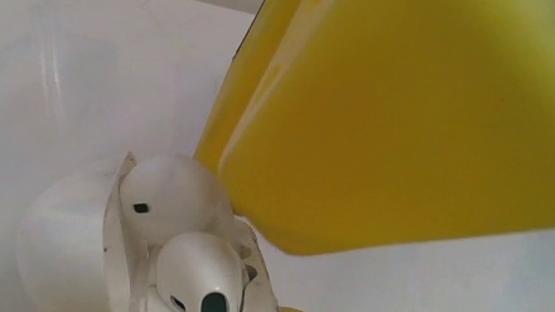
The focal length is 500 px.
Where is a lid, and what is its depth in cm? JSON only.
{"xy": [81, 262], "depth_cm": 6.2}
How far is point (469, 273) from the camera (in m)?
0.282
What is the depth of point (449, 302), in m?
0.263
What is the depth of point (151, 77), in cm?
44.1
